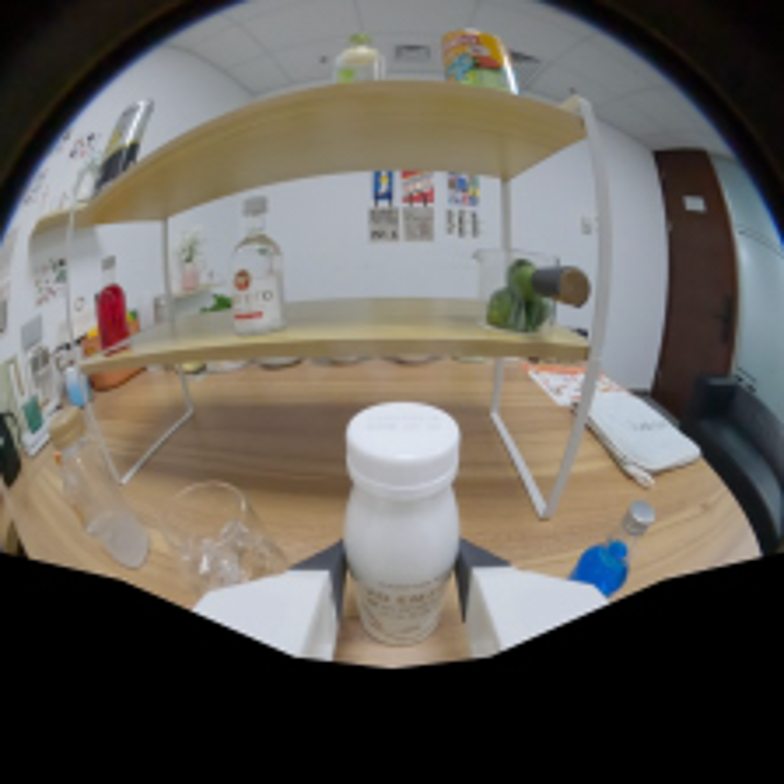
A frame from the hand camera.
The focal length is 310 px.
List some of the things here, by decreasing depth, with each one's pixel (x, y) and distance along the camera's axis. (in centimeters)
1. white canvas bag: [638, 435]; 30.9 cm
2. clear glass cup: [495, 288]; 18.1 cm
3. clear glass cup: [211, 530]; 17.7 cm
4. blue liquid bottle: [603, 565]; 12.4 cm

